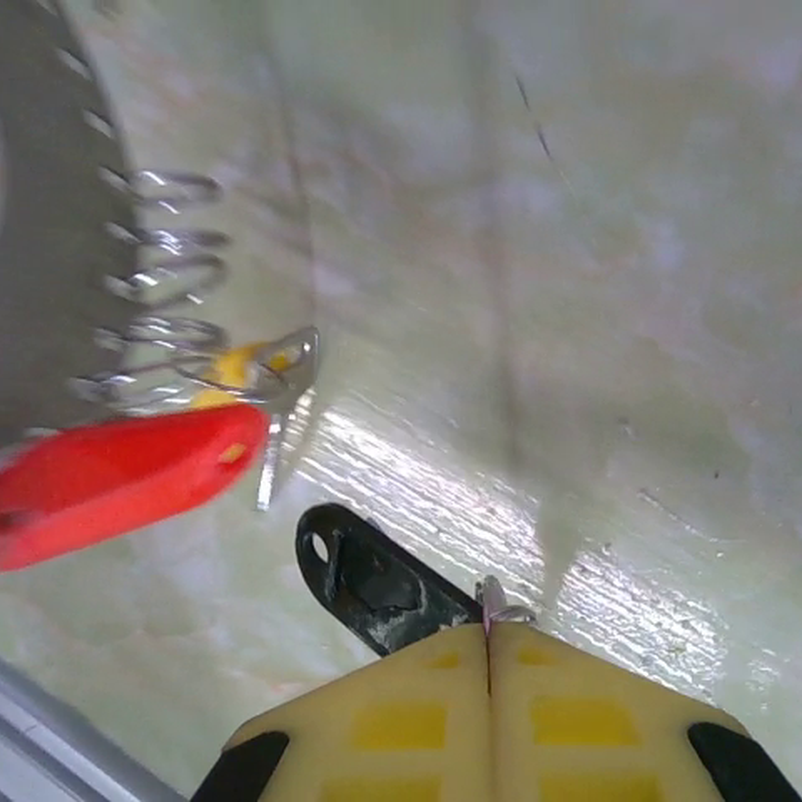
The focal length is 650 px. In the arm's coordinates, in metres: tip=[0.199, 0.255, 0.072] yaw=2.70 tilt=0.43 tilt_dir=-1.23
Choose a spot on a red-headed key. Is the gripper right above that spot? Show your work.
Red-headed key: pixel (87, 485)
Where the gripper would land: (568, 521)
Gap right in the picture ~ -0.047 m
Gap up in the picture ~ 0.027 m
Picture right, in the arm's axes = (cos(yaw), sin(yaw)) = (cos(2.70), sin(2.70)) = (-0.904, 0.427)
Picture up, in the arm's axes = (-sin(yaw), cos(yaw)) = (-0.427, -0.904)
Move = gap right * picture right + gap up * picture up = -0.047 * (-0.904, 0.427) + 0.027 * (-0.427, -0.904) = (0.031, -0.044) m
New position = tip + move = (0.199, 0.255) + (0.031, -0.044) = (0.230, 0.211) m
Length of the move = sqrt(0.031**2 + (-0.044)**2) = 0.054 m
Lined up (within 0.02 m)? 0.054 >= 0.02, so no
